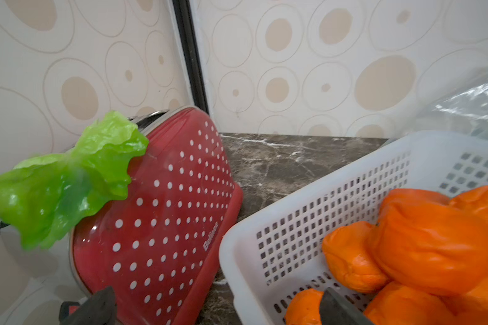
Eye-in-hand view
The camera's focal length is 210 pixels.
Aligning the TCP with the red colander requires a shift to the left.
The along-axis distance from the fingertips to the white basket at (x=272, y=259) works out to 111 millimetres.
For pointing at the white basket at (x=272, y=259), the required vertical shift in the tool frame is down.
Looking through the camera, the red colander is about 183 millimetres away.
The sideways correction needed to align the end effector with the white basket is 64 millimetres to the right.
